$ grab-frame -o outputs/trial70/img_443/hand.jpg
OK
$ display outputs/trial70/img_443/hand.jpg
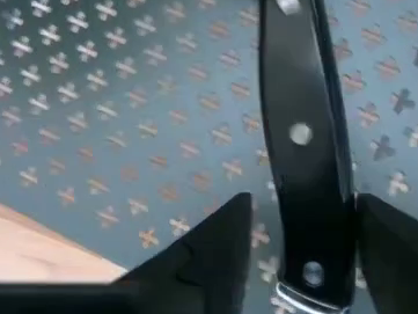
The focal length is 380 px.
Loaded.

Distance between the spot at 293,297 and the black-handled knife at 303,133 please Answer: 4.7 centimetres
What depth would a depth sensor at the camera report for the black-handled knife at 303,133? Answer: 10.2 centimetres
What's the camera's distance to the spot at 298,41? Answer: 10.3 centimetres
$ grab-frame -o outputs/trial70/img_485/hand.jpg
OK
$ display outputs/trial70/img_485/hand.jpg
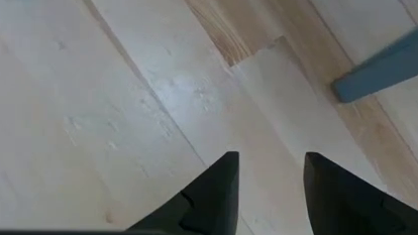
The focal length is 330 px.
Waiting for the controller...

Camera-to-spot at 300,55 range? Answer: 19.9 centimetres
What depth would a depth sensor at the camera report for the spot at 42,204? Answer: 14.6 centimetres
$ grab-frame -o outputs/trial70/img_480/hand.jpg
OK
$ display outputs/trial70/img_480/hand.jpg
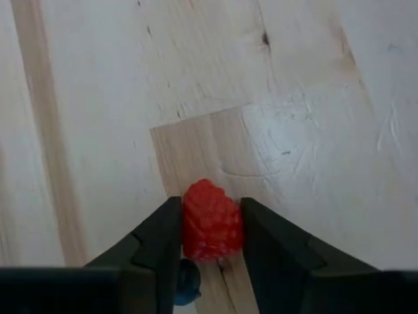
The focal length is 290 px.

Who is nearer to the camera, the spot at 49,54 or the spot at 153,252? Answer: the spot at 153,252
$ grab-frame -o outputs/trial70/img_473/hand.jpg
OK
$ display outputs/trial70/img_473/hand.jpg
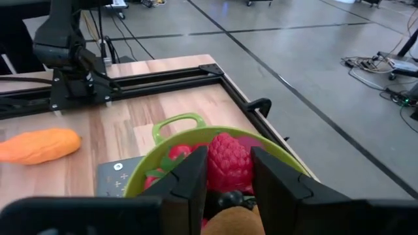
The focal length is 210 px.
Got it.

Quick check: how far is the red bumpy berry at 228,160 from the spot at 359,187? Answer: 171.9 centimetres
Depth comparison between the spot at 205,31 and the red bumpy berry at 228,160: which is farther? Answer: the spot at 205,31
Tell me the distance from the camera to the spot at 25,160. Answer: 35.5 centimetres
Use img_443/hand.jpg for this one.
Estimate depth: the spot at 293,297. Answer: 10.7 centimetres
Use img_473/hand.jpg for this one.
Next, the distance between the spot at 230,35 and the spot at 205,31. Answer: 36.0 centimetres
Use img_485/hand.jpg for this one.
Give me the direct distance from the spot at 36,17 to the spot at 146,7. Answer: 5.1 centimetres
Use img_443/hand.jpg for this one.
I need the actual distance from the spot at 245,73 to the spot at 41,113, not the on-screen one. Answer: 7.4 centimetres
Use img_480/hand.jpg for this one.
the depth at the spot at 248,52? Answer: 12.2 centimetres
